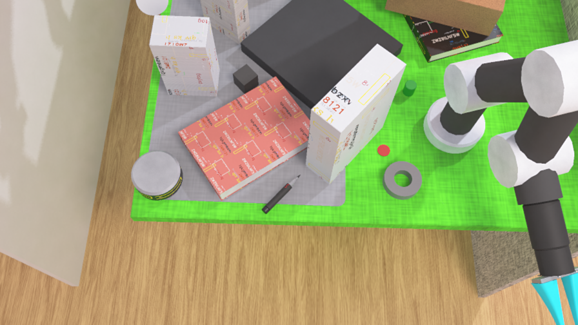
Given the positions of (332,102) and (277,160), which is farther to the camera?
(277,160)

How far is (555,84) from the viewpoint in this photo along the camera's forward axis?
593mm

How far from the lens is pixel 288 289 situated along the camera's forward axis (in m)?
1.55

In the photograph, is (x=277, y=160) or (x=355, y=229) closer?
(x=277, y=160)

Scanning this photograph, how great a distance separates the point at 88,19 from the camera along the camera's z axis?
1.57 m

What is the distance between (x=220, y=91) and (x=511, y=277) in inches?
33.91

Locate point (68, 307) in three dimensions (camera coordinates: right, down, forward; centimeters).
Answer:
(-63.7, 41.8, 152.2)

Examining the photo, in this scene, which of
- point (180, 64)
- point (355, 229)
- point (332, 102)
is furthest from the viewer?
point (355, 229)

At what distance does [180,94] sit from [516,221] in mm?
655

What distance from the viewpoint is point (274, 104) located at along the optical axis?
971mm

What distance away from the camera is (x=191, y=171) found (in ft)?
3.13

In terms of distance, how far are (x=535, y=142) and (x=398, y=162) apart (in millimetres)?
272

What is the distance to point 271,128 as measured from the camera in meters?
0.95

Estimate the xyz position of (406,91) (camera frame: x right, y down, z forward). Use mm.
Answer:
(224, -135, 1008)

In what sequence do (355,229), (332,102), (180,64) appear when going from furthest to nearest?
(355,229) > (180,64) > (332,102)

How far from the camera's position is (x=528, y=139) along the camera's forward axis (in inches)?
28.16

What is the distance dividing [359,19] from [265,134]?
31.6 centimetres

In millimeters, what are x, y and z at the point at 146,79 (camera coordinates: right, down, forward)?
(-492, -287, 1824)

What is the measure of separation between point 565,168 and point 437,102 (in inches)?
10.78

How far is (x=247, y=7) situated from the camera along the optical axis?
99.8 centimetres

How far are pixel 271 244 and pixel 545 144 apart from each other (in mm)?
1018

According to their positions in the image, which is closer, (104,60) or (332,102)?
(332,102)

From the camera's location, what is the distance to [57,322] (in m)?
1.51
